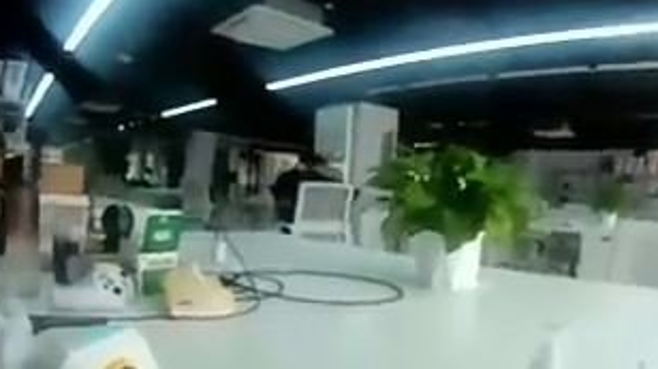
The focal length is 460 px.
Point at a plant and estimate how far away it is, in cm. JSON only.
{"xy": [456, 193], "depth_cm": 89.7}
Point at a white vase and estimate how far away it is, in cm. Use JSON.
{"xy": [445, 271], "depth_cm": 96.0}
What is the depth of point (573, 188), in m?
4.914
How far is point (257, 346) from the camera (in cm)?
54.7
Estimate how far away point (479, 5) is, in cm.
357.2
